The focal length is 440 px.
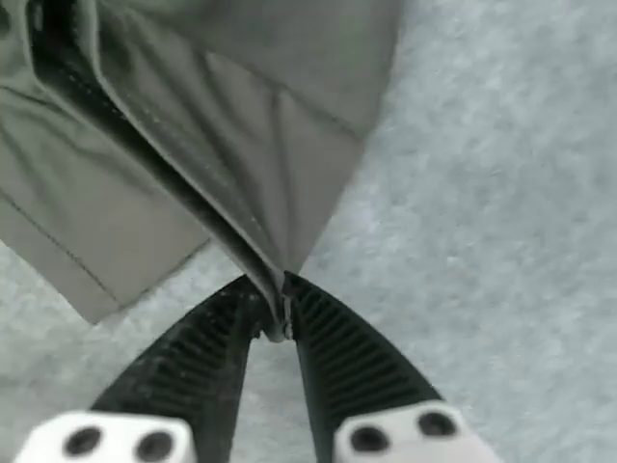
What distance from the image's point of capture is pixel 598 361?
30.6cm

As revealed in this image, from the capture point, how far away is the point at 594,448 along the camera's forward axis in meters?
0.335

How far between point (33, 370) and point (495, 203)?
10.68 inches

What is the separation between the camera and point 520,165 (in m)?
0.243

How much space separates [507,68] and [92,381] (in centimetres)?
27.7

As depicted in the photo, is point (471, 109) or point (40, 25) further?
point (471, 109)

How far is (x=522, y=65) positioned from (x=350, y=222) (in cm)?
11.7

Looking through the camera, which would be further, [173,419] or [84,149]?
[84,149]

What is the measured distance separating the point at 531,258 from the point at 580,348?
3.47 inches

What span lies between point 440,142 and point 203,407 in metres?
0.188

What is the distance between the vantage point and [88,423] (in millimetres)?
75

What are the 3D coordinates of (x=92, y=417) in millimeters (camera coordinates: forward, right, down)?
(76, -37, 33)

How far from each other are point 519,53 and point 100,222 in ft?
0.735

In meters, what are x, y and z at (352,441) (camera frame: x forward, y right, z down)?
(0.074, 0.008, 0.037)

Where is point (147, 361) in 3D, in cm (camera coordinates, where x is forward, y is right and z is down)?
(9.3, -3.3, 2.9)

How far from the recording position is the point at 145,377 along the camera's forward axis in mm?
87

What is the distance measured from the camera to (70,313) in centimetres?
23.0

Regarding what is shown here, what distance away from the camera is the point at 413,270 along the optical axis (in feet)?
0.825

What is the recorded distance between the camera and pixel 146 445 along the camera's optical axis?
0.073 metres

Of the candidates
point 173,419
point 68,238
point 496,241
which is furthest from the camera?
point 496,241

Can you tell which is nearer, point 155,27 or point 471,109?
point 155,27

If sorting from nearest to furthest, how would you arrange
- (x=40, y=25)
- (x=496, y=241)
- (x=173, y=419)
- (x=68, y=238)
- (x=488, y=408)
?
(x=173, y=419)
(x=40, y=25)
(x=68, y=238)
(x=496, y=241)
(x=488, y=408)

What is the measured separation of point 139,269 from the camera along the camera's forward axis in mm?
225
